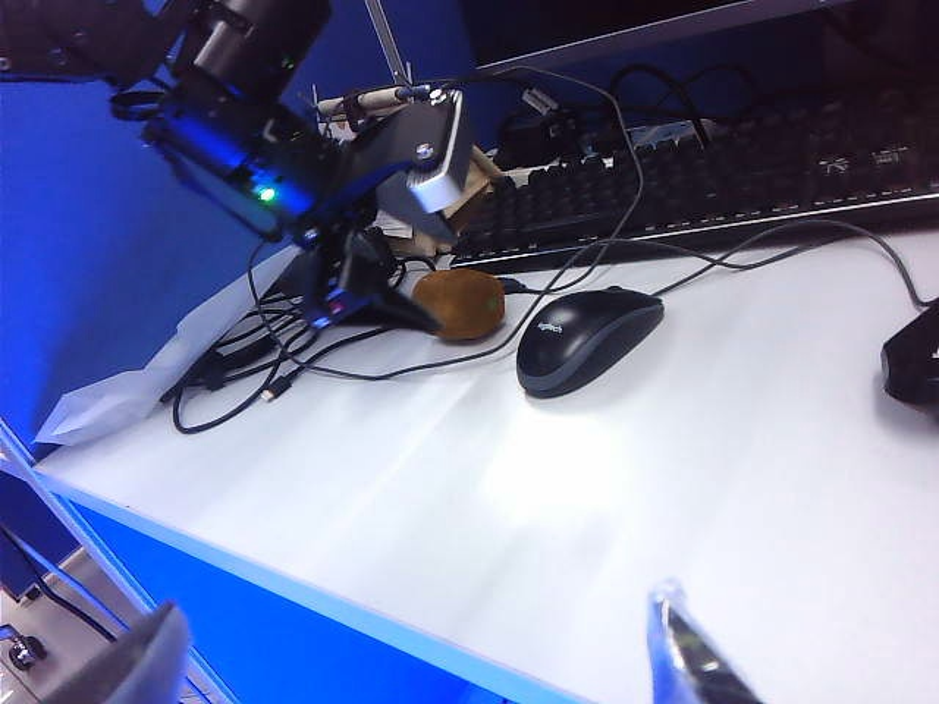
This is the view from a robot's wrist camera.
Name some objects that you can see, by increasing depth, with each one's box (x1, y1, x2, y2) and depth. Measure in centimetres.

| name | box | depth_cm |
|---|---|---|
| black computer mouse | [516, 287, 663, 397] | 39.6 |
| black keyboard | [450, 89, 939, 273] | 44.8 |
| black cable | [263, 327, 393, 400] | 52.4 |
| white plastic bag | [35, 246, 298, 444] | 54.9 |
| black cable | [607, 63, 710, 147] | 60.5 |
| black cable | [428, 69, 536, 91] | 61.3 |
| black cable | [653, 63, 763, 109] | 61.8 |

